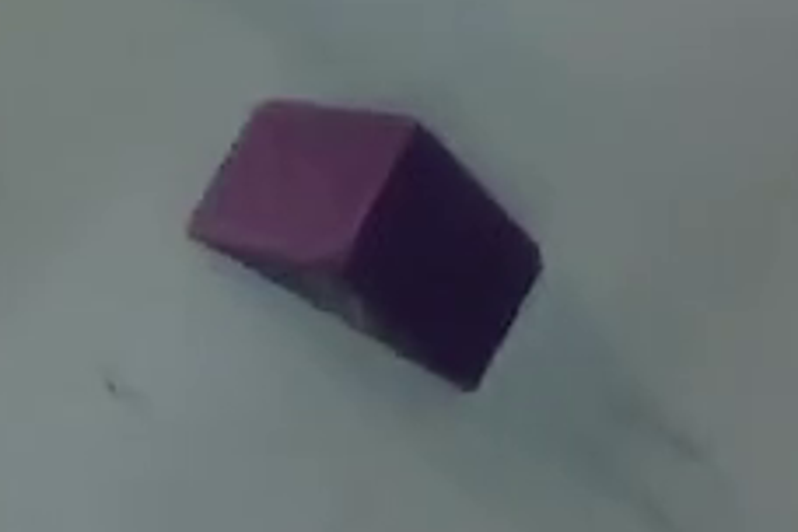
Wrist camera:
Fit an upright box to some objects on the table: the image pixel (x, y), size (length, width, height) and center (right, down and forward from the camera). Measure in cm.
purple block: [358, 215], [5.9, 3.4, 3.3], [-0.6, -0.5, 37.4] cm

